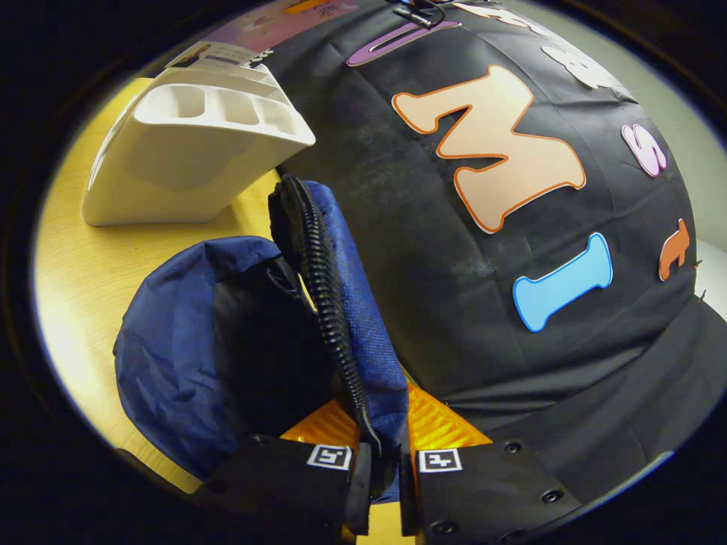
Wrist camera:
The estimated depth of the point at [431, 331] from the camera is 51.6 centimeters.
From where the picture was taken, the point at [359, 203] is about 49.5 centimeters away.
The point at [462, 344] has a depth from the camera of 50.0 centimeters.
From the lens, the point at [314, 219] is about 9.2 centimeters away.
Straight-line distance, the point at [431, 331] to the point at [359, 203]: 35.7 centimeters.
Between the point at [238, 126] and the point at [356, 439], the one closer to the camera is the point at [356, 439].
The point at [229, 217] is at a depth of 32.7 centimeters.
The actual distance between the point at [356, 439] and the point at [238, 126] is close to 24.0 centimeters.
